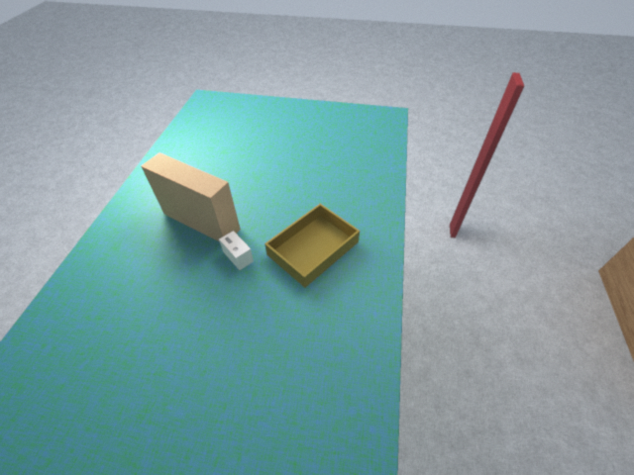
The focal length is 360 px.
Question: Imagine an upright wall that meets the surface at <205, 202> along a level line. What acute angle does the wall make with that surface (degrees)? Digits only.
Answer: 1

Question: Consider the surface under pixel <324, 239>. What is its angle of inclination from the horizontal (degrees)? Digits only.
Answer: 0

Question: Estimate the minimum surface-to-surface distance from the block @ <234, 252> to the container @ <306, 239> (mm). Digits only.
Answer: 42

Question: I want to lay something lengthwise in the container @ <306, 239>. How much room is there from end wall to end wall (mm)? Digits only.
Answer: 208

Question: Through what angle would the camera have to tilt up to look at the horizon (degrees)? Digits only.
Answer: 50

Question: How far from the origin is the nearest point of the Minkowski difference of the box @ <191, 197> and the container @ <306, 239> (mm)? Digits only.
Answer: 125

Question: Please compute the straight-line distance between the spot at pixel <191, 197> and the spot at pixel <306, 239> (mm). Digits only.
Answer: 339

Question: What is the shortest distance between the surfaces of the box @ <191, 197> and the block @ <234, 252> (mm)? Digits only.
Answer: 17

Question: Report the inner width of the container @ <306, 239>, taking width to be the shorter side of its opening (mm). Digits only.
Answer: 147

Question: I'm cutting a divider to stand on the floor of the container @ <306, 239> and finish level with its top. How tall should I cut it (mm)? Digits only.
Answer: 47

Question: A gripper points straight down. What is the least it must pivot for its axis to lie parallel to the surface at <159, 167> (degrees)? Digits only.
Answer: 89

